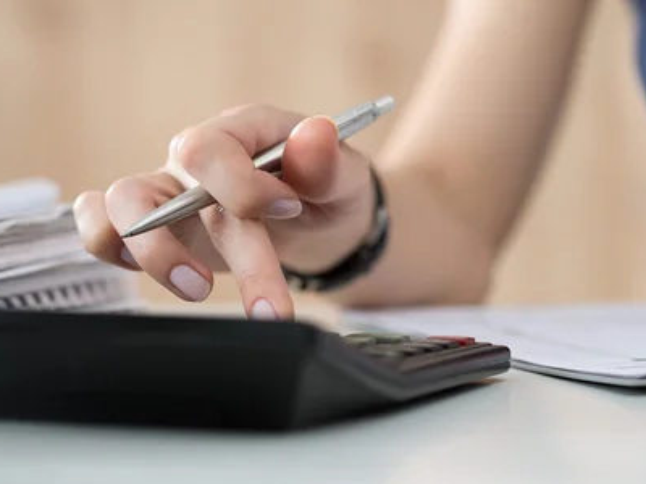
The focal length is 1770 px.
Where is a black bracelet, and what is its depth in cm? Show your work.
Pixel: (352, 258)
Opposite edges: (312, 291), (388, 212)
Size in the image = sqrt((388 - 312)^2 + (291 - 212)^2) = 110 px
True size: about 5.2 cm
Depth = focal length * true size / size in the image = 1770 * 5.2 / 110 = 83.7 cm
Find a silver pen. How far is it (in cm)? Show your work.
Pixel: (264, 162)
Opposite edges: (121, 236), (393, 100)
Size in the image = sqrt((393 - 121)^2 + (236 - 100)^2) = 304 px
True size: about 10.6 cm
Depth = focal length * true size / size in the image = 1770 * 10.6 / 304 = 61.7 cm
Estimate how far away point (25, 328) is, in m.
0.473
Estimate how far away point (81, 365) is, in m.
0.473
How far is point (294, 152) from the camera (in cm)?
62.0
